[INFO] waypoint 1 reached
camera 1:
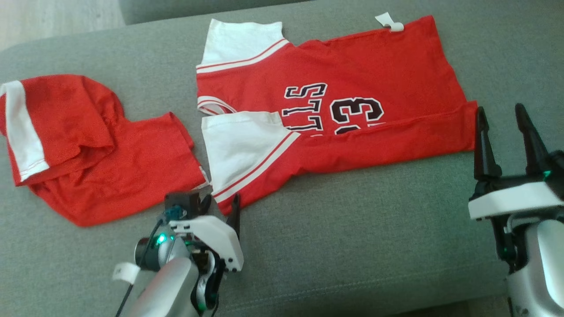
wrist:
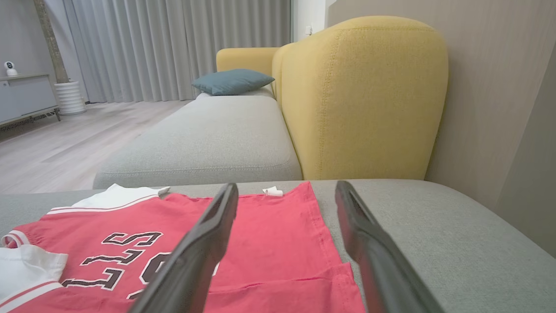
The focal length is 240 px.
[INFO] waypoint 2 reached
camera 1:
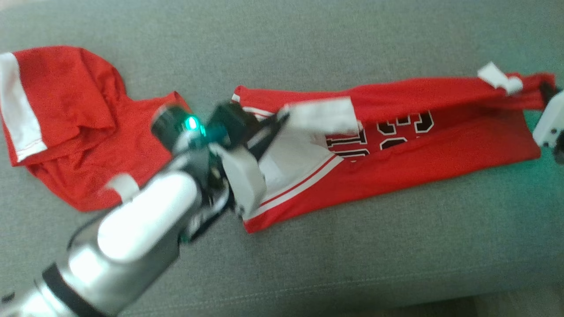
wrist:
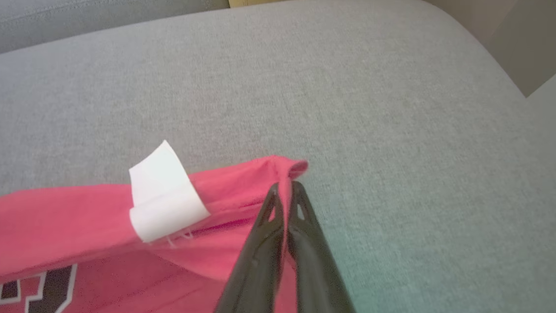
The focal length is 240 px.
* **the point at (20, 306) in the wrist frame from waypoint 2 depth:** 13.3 cm.
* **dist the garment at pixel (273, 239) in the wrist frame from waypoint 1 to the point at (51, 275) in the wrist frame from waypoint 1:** 23.2 cm.
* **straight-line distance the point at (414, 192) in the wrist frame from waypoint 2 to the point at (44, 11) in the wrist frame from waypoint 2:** 57.4 cm.
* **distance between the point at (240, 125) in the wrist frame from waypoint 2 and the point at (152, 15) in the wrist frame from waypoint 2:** 35.1 cm.
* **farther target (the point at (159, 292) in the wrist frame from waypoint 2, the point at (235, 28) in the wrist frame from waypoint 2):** The point at (235, 28) in the wrist frame from waypoint 2.
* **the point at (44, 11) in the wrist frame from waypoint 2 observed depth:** 38.1 cm.
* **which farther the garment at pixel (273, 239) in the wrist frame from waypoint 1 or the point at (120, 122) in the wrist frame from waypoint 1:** The point at (120, 122) in the wrist frame from waypoint 1.
